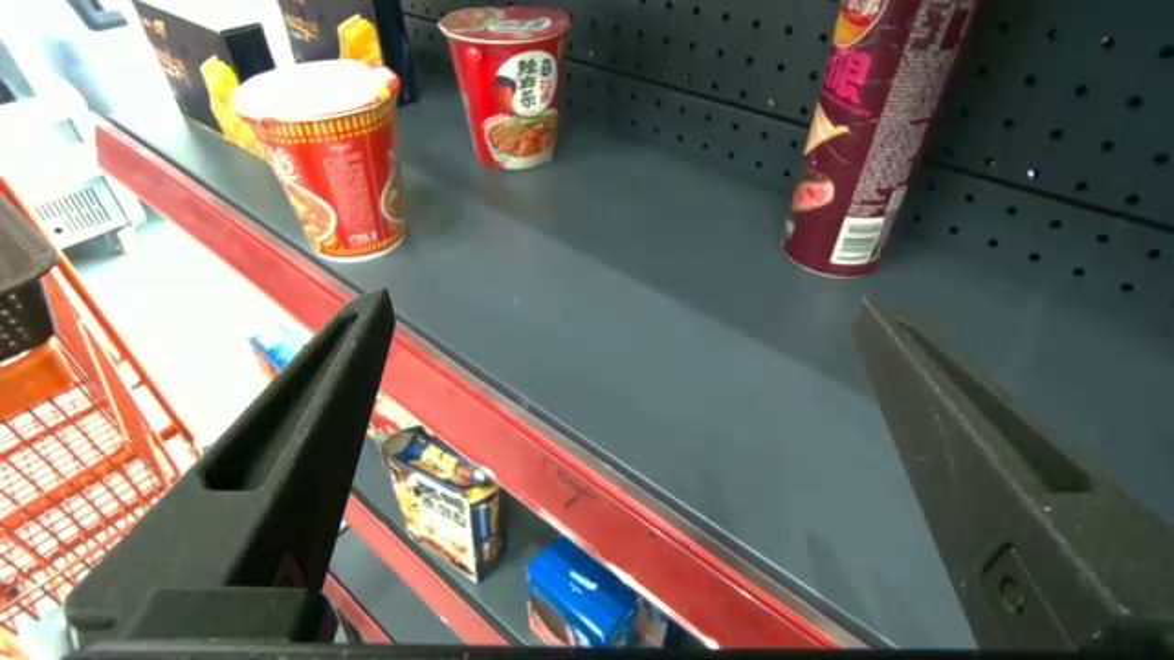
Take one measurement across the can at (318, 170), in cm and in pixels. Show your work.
True span ≈ 13.1 cm
Endpoints: (315, 63), (322, 255)
Span in the image = sqrt((322 - 315)^2 + (255 - 63)^2) = 192 px
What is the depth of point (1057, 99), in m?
0.401
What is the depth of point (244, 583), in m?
0.069
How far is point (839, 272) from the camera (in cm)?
43.6
